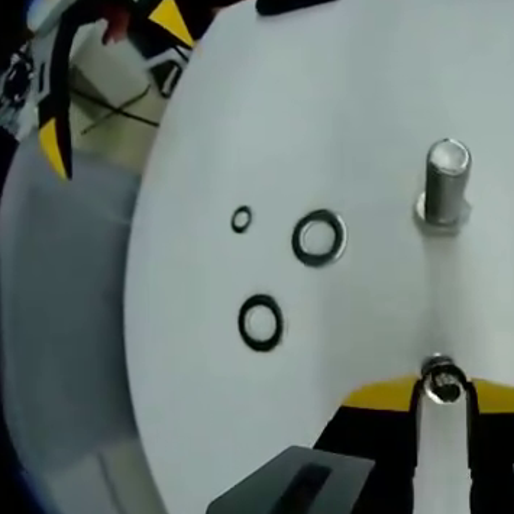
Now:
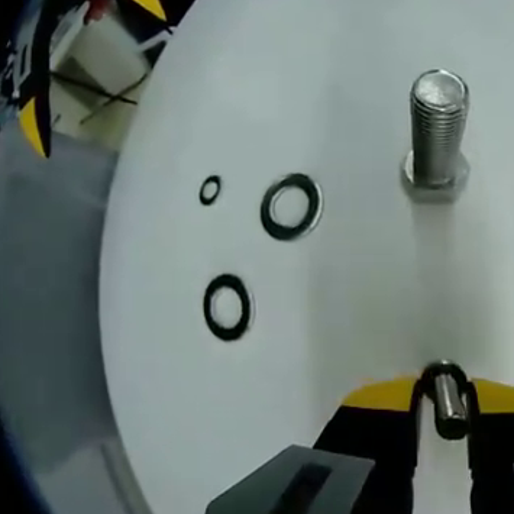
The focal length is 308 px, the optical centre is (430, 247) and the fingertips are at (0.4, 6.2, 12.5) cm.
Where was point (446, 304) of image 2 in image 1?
[450, 318]
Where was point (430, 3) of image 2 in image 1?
[436, 44]
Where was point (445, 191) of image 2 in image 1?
[450, 228]
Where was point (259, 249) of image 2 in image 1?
[291, 274]
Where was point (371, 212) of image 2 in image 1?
[388, 243]
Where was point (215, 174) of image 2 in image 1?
[244, 205]
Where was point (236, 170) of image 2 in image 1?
[264, 201]
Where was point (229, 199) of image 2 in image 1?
[260, 229]
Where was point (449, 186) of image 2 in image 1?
[454, 223]
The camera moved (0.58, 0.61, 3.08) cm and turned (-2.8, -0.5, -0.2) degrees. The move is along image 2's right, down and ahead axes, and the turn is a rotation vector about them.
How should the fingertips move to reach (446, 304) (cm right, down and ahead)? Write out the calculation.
Match in image 1: (450, 318)
Lens distortion: small
With the camera's turn undone = (450, 318) rotated by (2.8, 0.5, 0.2) degrees = (452, 302)
Parallax in x = 452 - 446 = 6 px, too small to triangulate
Estimated depth ≈ 13.7 cm
Right of the camera = (x - centre x) × depth / focal length = (446 - 430) × 13.7 / 308 = 0.7 cm
Down from the camera = (y - centre y) × depth / focal length = (304 - 247) × 13.7 / 308 = 2.5 cm
Offset = (right, down, depth) - fingertips = (0.7, 2.5, 13.7) - (0.4, 6.2, 12.5) = (0.3, -3.7, 1.2) cm
If I closed now, would that point be between the fingertips? no
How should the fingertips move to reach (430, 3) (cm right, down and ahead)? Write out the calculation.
Match in image 1: (436, 44)
Lens distortion: too large to triangulate
Estimated depth ≈ 17.8 cm
Right of the camera ≈ 0.0 cm
Down from the camera ≈ -18.4 cm
Offset = (right, down, depth) - fingertips = (0.0, -18.4, 17.8) - (0.4, 6.2, 12.5) = (-0.4, -24.6, 5.3) cm
If I closed now, would that point be between the fingertips? no
